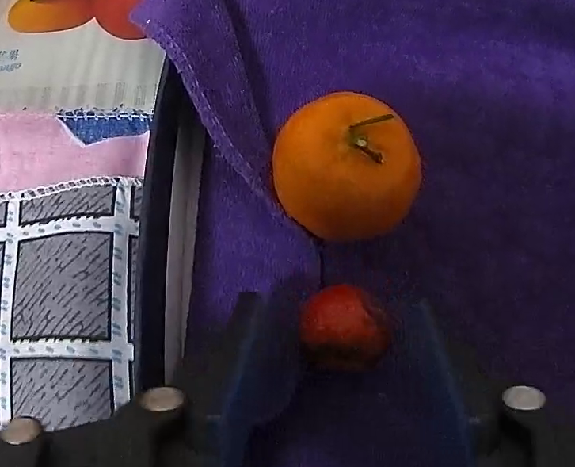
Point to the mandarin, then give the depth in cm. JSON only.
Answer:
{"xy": [347, 166], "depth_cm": 12.2}

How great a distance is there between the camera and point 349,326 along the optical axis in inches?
4.83

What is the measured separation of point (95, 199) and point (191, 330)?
0.176 ft

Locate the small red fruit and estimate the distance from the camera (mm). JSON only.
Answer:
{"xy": [344, 328], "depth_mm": 123}

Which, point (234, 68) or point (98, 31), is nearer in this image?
point (234, 68)

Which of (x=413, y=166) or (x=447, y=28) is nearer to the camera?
(x=413, y=166)

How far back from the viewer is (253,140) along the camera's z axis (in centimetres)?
14.6

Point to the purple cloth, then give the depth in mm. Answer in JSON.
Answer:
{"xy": [549, 124], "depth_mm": 176}

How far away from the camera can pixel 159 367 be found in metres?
0.115

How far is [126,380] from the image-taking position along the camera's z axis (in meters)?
0.131

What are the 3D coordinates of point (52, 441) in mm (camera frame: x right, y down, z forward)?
(-44, 39, 77)

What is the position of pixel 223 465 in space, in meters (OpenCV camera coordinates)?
(-0.011, 0.038, 0.073)

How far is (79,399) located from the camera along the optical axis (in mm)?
126

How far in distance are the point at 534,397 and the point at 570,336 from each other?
8.7cm

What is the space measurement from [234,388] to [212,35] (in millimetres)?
110

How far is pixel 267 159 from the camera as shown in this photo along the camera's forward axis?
0.486 feet

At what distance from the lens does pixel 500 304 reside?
0.484 ft

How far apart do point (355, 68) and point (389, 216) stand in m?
0.072

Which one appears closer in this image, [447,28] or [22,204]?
[22,204]

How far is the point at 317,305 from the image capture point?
0.127 m
